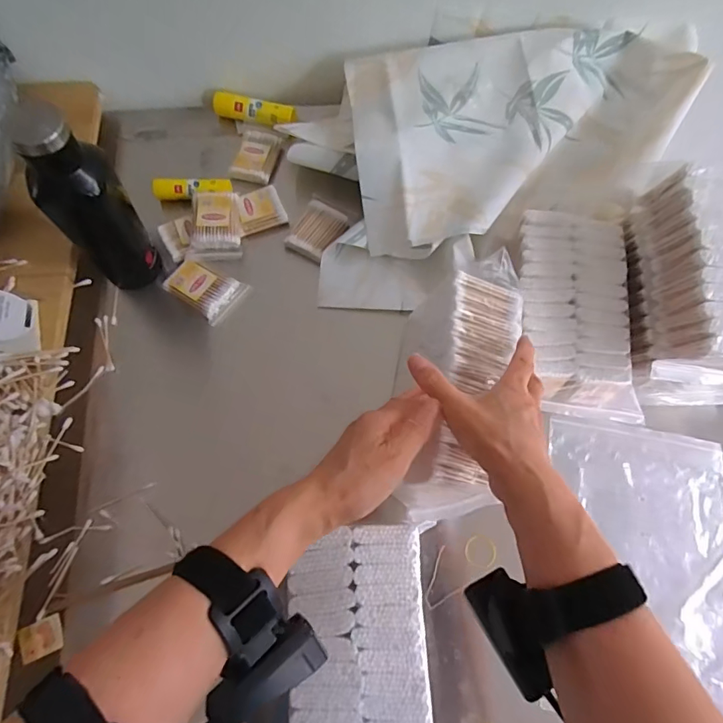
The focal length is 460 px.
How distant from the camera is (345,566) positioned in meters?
0.397

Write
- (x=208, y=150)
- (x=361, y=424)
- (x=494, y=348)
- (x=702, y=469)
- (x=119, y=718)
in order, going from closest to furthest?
(x=119, y=718) < (x=361, y=424) < (x=494, y=348) < (x=702, y=469) < (x=208, y=150)

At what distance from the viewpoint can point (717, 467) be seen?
0.495 m

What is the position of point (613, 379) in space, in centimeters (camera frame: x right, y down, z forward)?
(24.9, 1.7, 45.5)

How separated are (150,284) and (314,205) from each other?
0.230 metres

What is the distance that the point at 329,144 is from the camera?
563 millimetres

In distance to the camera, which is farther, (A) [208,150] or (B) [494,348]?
(A) [208,150]

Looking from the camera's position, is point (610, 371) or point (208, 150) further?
point (208, 150)

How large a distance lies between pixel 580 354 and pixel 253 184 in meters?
0.444

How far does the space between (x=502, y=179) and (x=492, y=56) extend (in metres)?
0.171

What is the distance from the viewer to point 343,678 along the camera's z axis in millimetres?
369

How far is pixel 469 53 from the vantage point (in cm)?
57.1

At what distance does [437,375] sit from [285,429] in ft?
1.570

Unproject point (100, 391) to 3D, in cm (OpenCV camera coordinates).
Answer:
(-31.3, 3.5, 55.3)

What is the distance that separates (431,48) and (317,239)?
11.05 inches

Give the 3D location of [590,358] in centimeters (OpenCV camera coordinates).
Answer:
(22.9, -0.3, 46.1)

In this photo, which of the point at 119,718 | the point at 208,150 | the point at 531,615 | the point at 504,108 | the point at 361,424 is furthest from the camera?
the point at 208,150

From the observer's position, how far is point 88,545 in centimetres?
46.8

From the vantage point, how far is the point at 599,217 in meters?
0.534

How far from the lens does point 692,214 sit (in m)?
0.430

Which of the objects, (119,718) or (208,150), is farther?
(208,150)

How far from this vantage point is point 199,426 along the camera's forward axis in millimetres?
689

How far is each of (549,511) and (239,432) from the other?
0.560 m
